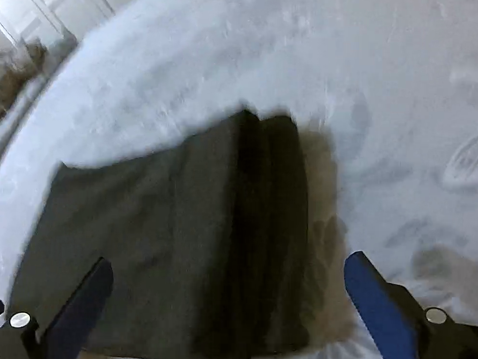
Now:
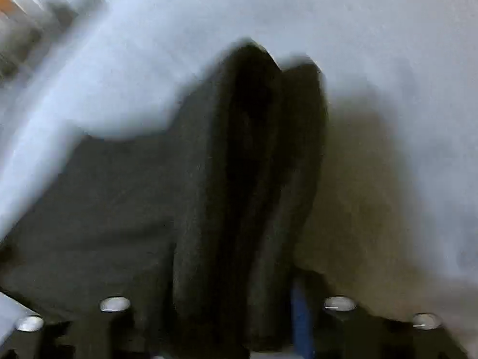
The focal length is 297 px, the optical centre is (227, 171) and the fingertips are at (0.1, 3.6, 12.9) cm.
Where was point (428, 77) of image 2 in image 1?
[383, 97]
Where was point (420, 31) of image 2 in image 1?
[375, 54]
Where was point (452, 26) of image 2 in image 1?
[406, 46]
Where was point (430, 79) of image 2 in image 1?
[384, 99]
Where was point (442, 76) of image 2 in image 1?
[396, 95]
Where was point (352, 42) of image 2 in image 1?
[310, 70]
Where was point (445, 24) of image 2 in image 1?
[400, 45]
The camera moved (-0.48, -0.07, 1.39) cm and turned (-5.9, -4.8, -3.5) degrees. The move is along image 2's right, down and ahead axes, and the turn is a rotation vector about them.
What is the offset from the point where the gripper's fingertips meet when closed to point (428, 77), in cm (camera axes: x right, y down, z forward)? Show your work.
In image 1: (383, 97)
Lens distortion: too large to triangulate
Depth by eye: about 16.4 cm
Right of the camera: about 14.0 cm
Down from the camera: about -6.6 cm
Offset = (right, down, depth) - fingertips = (14.0, -6.6, 16.4) - (0.1, 3.6, 12.9) = (13.9, -10.2, 3.5) cm
Is that point where the fingertips would close? no
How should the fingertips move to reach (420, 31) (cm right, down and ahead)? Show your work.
In image 1: (375, 54)
Lens distortion: too large to triangulate
Depth by eye: about 18.7 cm
Right of the camera: about 16.0 cm
Down from the camera: about -11.6 cm
Offset = (right, down, depth) - fingertips = (16.0, -11.6, 18.7) - (0.1, 3.6, 12.9) = (15.9, -15.2, 5.8) cm
Is that point where the fingertips would close? no
